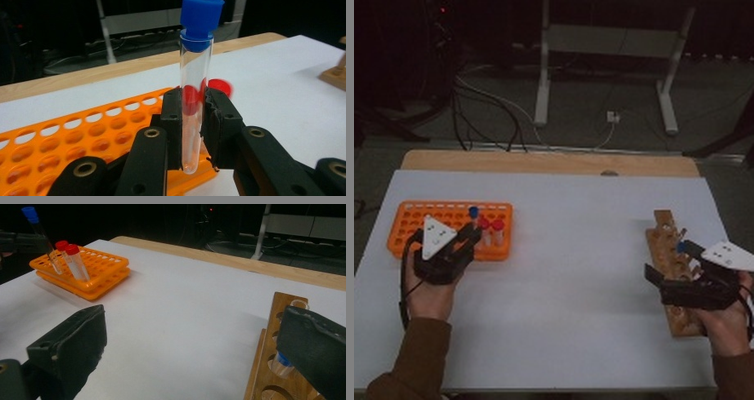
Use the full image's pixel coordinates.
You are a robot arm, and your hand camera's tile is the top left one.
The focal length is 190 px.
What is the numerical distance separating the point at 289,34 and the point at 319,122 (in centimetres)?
109.6

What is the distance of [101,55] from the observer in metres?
1.784

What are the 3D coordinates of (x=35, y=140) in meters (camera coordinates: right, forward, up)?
(-0.139, 0.187, -0.043)

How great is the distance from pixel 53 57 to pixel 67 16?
22.58 inches

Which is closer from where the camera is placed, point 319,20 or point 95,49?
point 319,20

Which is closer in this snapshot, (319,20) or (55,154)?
(55,154)

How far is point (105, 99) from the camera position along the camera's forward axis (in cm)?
31.1

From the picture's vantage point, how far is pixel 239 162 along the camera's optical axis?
0.241ft

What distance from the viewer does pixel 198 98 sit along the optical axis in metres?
0.082

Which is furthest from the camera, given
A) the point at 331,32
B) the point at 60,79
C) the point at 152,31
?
the point at 152,31

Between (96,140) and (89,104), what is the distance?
132 millimetres

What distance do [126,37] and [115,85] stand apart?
1909 millimetres

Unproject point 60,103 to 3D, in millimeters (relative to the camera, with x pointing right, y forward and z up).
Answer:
(-184, 302, -9)

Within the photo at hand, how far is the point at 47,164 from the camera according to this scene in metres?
0.168

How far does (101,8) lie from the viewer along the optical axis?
139.9 centimetres

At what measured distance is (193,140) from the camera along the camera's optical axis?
0.097 meters

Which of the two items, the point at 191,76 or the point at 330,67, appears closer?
the point at 191,76

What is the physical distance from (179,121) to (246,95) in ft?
0.908

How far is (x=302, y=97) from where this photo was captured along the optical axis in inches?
12.52

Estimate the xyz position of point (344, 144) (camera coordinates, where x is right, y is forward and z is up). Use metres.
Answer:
(0.228, 0.240, -0.062)

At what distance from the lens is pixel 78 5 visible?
1688 millimetres

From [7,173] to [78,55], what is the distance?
159.0 centimetres

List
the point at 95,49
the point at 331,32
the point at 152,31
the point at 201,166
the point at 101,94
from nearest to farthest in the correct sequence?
1. the point at 201,166
2. the point at 101,94
3. the point at 331,32
4. the point at 95,49
5. the point at 152,31
